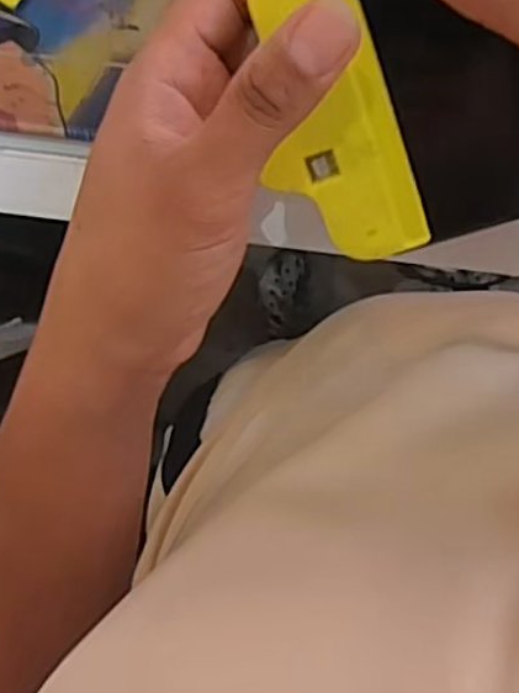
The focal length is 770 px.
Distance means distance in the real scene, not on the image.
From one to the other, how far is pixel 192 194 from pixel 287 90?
1.55 inches

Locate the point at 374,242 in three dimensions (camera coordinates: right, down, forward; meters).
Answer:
(0.037, -0.034, 0.246)

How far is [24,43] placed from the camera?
1.037 ft

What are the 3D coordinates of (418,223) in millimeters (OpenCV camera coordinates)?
(51, -40, 243)

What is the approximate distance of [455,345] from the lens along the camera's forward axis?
34.6 centimetres

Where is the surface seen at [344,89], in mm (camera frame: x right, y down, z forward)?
(26, -79, 226)

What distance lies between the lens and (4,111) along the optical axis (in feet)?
1.05

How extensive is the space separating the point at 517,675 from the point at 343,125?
0.497ft

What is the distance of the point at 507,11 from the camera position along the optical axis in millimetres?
187

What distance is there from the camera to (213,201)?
0.21 meters

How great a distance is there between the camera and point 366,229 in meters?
0.24

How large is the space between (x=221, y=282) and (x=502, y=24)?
0.11m

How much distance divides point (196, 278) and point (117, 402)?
6.4 centimetres

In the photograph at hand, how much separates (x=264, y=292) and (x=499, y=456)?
1084 mm

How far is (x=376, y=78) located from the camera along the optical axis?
0.23 meters

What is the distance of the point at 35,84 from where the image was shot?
12.56 inches

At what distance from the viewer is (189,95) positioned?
23.1cm
